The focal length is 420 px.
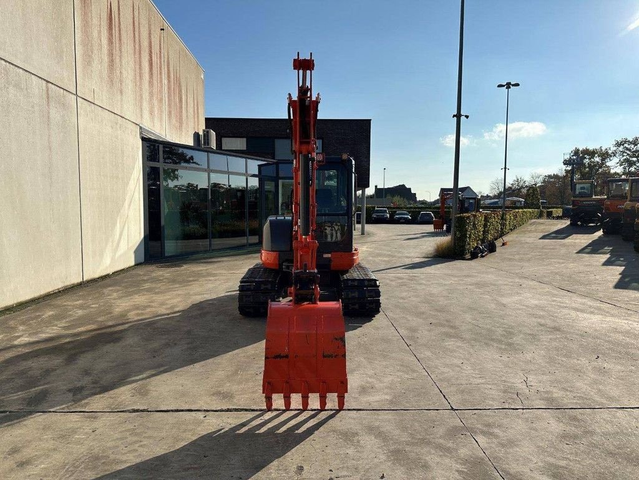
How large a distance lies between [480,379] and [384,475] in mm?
2205

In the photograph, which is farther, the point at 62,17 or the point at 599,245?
the point at 599,245

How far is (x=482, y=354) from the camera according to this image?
5.63 meters

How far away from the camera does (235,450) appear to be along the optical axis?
11.1ft

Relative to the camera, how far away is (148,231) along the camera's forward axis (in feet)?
45.2

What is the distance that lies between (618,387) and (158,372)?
17.1ft

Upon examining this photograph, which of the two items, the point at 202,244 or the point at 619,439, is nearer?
the point at 619,439

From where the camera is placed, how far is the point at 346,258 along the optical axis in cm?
729

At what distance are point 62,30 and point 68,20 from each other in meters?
0.42

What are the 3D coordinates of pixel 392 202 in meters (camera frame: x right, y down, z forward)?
(13.25, -6.88, 76.50)

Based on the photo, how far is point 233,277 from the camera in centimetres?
1117

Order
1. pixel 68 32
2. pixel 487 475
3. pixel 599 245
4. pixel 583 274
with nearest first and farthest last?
pixel 487 475, pixel 68 32, pixel 583 274, pixel 599 245

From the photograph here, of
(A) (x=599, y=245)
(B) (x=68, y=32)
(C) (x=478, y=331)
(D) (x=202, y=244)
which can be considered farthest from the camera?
(A) (x=599, y=245)

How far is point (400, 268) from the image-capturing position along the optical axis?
43.4 feet

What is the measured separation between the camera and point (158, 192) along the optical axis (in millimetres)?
13875

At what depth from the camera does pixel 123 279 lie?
1084 cm

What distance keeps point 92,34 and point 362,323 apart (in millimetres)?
9799

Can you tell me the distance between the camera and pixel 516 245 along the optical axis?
19375 mm

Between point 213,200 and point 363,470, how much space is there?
44.9ft

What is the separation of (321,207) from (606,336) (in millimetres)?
4867

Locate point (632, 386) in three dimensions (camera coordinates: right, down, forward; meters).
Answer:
(3.47, 1.62, 4.65)

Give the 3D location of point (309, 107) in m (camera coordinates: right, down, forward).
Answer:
(-0.12, -1.53, 4.84)

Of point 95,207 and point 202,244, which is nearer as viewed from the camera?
point 95,207
